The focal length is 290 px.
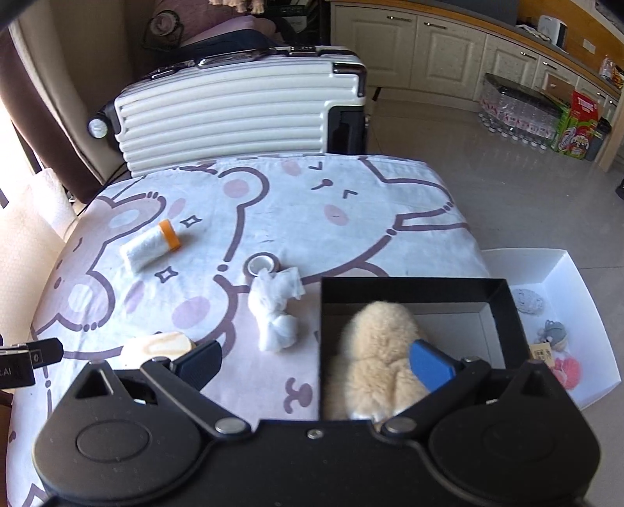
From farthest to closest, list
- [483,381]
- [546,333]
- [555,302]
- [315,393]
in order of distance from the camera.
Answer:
[555,302], [546,333], [315,393], [483,381]

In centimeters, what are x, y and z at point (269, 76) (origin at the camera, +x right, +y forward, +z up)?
(-7.8, 38.6, 31.1)

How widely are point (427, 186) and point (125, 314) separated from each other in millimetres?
502

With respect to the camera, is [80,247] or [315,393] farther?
[80,247]

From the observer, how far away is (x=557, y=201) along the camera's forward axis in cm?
75.3

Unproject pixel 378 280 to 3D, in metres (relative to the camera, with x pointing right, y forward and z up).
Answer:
(0.056, 0.263, -0.009)

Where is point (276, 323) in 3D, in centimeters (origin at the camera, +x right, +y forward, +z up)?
(-4.1, 27.8, -5.1)

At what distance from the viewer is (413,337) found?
220 millimetres

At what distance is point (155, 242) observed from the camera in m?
0.347

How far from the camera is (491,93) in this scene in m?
0.944

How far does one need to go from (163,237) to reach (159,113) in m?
0.253

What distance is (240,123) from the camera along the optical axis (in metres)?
0.449

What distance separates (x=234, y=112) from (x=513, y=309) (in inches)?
19.53

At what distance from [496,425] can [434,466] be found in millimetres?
19

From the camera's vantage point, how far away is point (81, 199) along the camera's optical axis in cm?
48.9

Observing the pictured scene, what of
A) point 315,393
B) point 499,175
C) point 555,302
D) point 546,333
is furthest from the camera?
point 499,175

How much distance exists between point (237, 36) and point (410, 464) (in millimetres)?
739

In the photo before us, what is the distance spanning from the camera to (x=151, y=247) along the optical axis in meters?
0.344

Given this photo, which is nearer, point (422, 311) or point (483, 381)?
point (483, 381)

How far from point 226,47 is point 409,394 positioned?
2.371 feet

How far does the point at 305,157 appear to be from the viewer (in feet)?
1.589

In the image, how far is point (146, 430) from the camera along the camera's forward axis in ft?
0.156

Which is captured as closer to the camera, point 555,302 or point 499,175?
point 555,302
